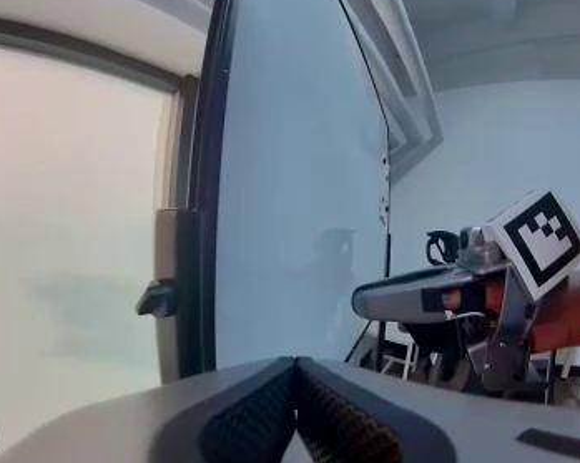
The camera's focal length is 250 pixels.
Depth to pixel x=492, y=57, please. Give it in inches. 64.2 inches
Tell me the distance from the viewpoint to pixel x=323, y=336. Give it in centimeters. 40.8 centimeters
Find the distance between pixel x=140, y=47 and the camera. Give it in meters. 0.724 meters
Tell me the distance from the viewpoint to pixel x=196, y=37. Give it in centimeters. 72.4 centimeters
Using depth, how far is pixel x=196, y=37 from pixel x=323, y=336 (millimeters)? 995 millimeters
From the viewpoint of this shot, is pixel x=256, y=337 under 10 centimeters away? nope
